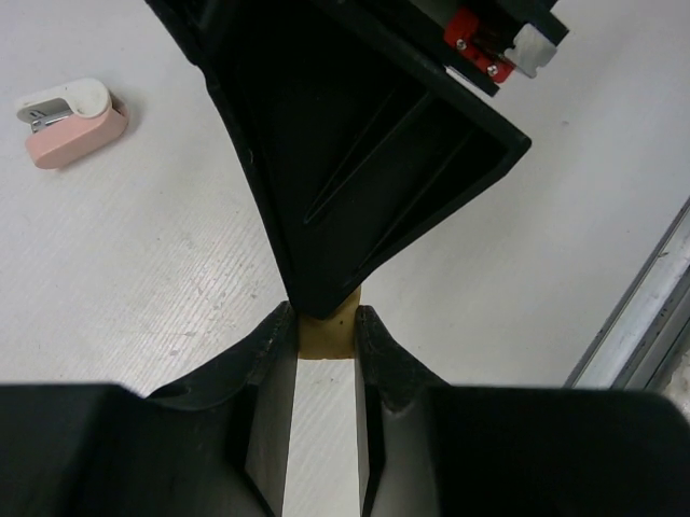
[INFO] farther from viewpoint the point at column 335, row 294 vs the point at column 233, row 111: The point at column 335, row 294
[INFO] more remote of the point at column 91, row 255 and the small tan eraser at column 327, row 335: The point at column 91, row 255
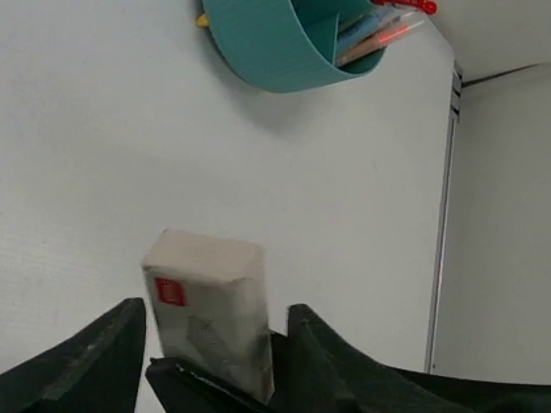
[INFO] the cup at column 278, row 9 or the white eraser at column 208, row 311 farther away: The cup
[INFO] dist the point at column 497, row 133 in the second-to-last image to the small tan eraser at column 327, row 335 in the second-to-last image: 8.5cm
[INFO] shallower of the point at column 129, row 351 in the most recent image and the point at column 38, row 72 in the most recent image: The point at column 129, row 351 in the most recent image
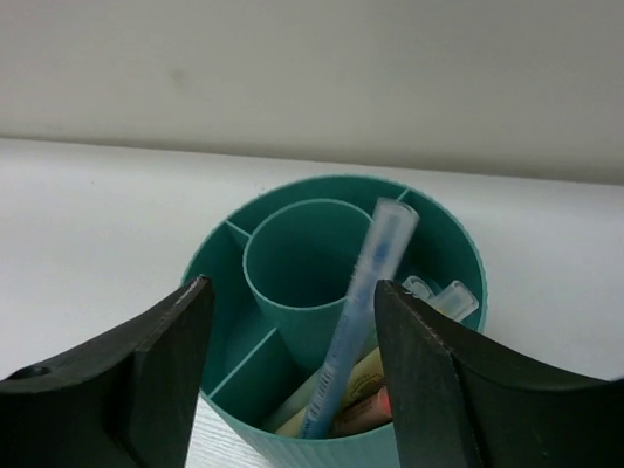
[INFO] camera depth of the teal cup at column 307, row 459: 19.1cm
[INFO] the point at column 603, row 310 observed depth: 28.6cm
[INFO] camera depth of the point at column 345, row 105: 37.9cm
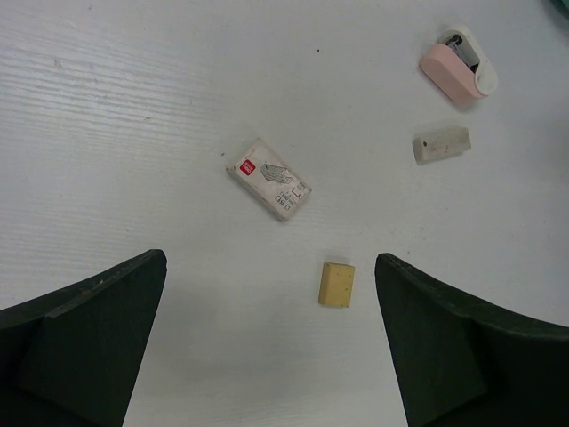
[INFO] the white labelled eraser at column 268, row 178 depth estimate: 23.9cm
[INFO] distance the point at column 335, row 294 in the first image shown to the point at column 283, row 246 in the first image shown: 2.3cm
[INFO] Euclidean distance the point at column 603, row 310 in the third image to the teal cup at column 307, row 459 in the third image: 20.7cm
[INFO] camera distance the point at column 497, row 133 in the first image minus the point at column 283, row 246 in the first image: -2.5cm
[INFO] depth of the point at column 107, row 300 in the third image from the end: 33.0cm
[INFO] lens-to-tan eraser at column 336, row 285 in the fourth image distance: 26.4cm
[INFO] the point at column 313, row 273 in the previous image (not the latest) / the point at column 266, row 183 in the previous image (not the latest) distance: 17.8cm
